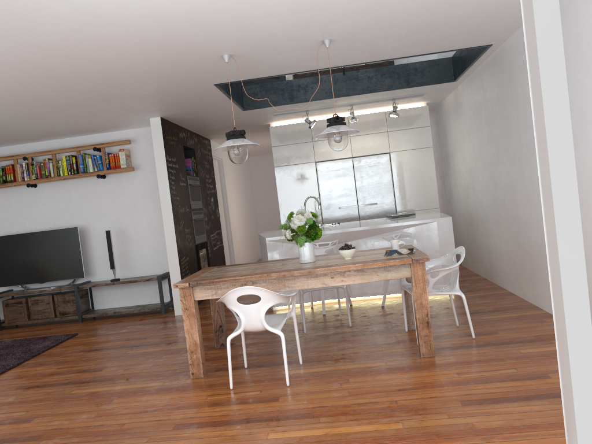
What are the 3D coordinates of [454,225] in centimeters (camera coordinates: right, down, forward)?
(247, 5, 800)

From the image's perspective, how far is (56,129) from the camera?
6.44m

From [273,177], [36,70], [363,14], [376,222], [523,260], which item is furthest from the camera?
[273,177]

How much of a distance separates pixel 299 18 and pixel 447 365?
103 inches

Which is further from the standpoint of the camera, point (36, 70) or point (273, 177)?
point (273, 177)

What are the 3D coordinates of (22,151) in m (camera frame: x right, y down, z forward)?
(-3.82, -0.99, 7.16)

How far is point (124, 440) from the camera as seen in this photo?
292cm

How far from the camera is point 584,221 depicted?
367 cm

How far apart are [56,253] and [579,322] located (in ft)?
22.0

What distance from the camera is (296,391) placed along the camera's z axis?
3.36 meters

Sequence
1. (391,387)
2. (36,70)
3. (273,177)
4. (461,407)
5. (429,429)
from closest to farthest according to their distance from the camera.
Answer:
1. (429,429)
2. (461,407)
3. (391,387)
4. (36,70)
5. (273,177)

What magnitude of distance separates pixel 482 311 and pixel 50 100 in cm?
463

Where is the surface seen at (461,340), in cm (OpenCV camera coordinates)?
(130, 93, 403)

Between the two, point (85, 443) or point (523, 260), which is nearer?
point (85, 443)

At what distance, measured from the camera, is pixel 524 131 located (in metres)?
4.63

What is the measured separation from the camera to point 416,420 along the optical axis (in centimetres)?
273

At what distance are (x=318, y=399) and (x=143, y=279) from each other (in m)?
4.16

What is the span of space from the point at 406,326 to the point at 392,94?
348 cm

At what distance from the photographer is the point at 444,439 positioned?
8.18ft

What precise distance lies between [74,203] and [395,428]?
5.88 meters

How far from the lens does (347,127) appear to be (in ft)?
13.3

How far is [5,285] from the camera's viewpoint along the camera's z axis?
23.1 ft

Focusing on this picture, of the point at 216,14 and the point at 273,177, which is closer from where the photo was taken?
the point at 216,14
